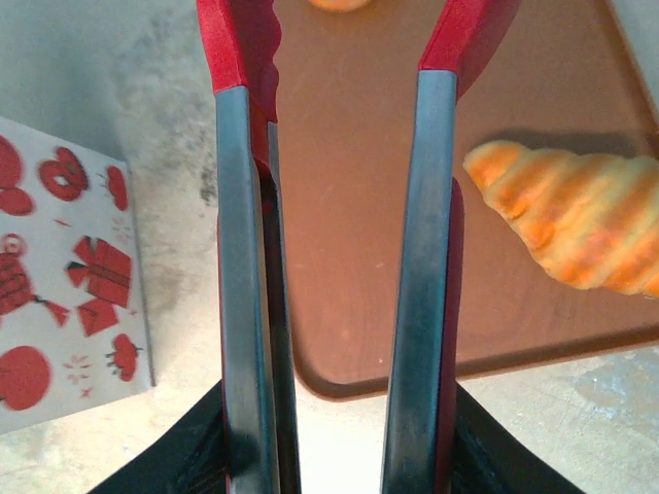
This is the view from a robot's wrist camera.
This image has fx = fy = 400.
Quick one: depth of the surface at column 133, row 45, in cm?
Approximately 39.2cm.
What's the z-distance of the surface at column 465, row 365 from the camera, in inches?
Approximately 10.6in.
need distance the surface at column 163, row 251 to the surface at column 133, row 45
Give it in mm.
Approximately 210mm.
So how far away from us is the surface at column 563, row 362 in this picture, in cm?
Approximately 25.4cm.
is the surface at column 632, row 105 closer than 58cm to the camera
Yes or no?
Yes.
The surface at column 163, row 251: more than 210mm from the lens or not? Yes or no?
Yes.
